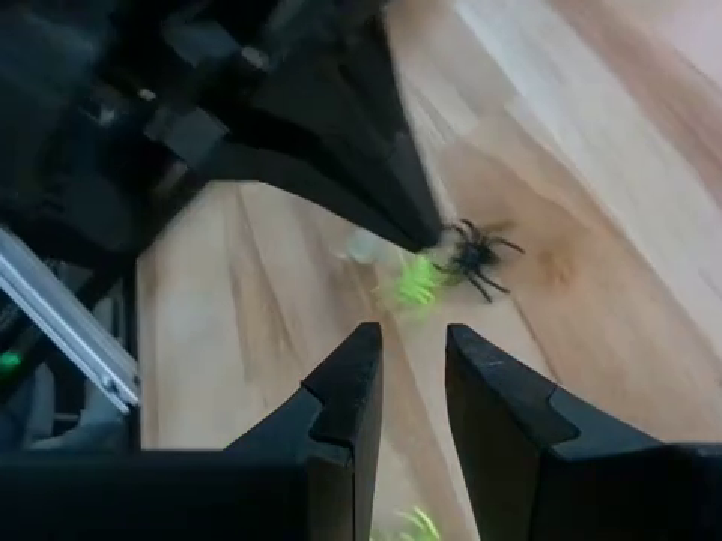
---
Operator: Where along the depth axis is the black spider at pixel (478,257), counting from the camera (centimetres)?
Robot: I'd say 17.6 cm.
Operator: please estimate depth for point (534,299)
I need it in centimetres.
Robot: Roughly 15.8 cm.
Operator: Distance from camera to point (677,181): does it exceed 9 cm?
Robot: yes
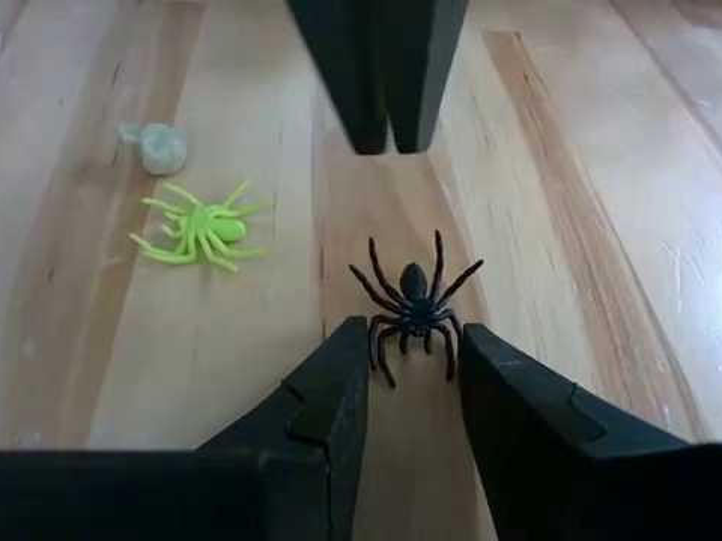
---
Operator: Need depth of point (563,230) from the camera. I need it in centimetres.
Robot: Close to 13.7 cm.
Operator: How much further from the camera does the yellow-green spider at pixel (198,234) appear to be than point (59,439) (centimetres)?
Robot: Roughly 3.0 cm.
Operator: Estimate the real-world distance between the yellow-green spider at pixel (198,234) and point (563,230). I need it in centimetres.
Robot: Just about 9.9 cm.
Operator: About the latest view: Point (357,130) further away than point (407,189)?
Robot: no
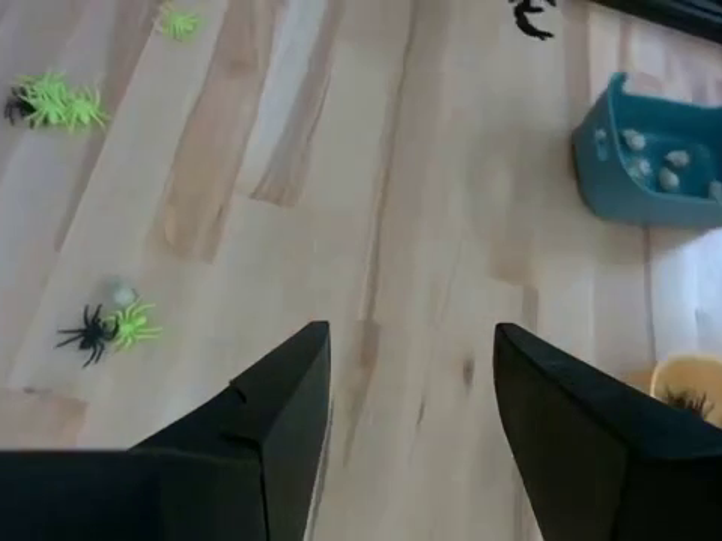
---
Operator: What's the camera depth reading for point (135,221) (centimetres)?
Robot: Estimated at 30.4 cm.
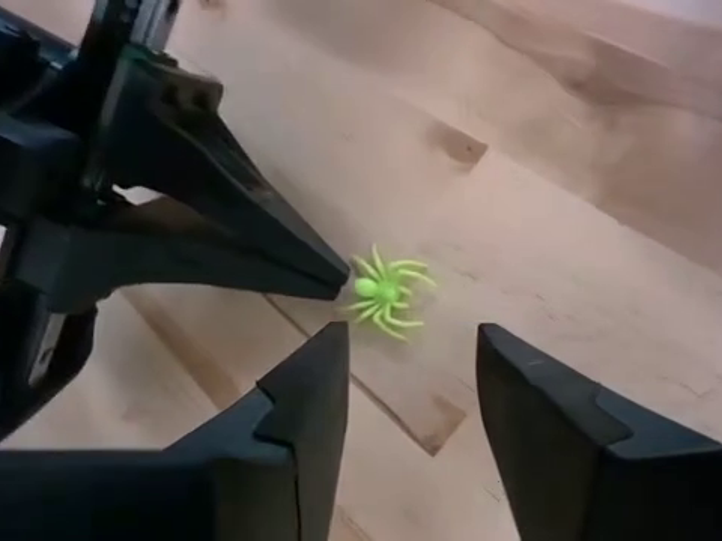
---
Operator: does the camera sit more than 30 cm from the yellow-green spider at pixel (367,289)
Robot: no
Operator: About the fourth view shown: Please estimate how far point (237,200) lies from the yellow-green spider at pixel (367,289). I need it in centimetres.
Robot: It's about 5.0 cm.
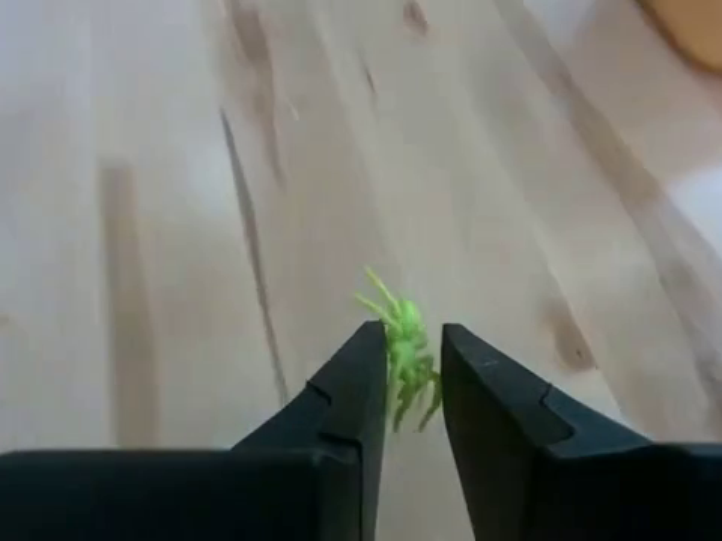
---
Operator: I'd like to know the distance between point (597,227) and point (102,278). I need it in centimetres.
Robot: About 15.4 cm apart.
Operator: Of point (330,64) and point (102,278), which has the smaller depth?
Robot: Point (102,278).
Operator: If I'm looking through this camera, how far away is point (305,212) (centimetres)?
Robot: Somewhere near 15.7 cm.
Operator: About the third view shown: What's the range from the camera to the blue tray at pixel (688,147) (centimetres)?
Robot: 40.4 cm.
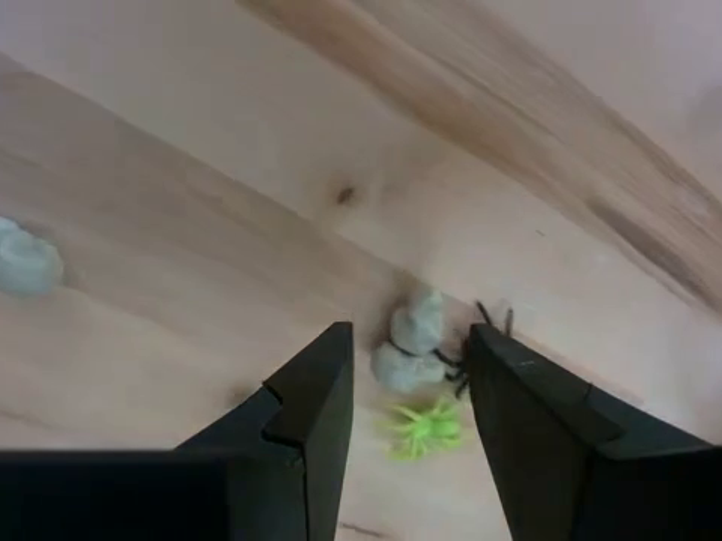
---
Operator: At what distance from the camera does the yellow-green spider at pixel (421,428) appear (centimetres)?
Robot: Estimated at 14.7 cm.
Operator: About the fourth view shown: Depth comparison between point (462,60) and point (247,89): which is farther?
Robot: point (247,89)
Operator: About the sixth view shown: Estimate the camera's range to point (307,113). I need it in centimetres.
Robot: Somewhere near 10.2 cm.
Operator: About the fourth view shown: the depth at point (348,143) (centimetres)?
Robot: Point (348,143) sits about 17.6 cm away.
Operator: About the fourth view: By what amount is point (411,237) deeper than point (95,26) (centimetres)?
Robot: Depth difference is 3.6 cm.
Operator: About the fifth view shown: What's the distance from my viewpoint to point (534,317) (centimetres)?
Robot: Approximately 14.1 cm.
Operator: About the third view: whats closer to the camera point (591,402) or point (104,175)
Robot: Point (591,402) is nearer the lens.
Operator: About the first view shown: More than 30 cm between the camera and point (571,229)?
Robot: no
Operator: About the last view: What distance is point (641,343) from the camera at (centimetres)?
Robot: Its depth is about 14.2 cm.
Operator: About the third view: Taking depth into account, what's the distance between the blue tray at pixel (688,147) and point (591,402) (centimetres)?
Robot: Approximately 43.3 cm.
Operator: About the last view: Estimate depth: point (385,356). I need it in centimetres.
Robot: I'd estimate 13.1 cm.
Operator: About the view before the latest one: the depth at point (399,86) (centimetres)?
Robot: About 18.1 cm from the camera.
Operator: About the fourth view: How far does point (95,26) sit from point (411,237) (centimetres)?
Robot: Straight line: 10.4 cm.
